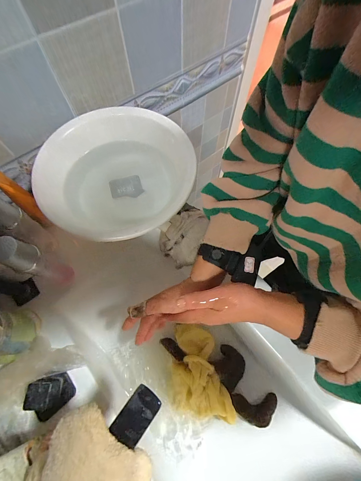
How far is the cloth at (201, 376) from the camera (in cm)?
42.7
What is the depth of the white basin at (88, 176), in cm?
42.4
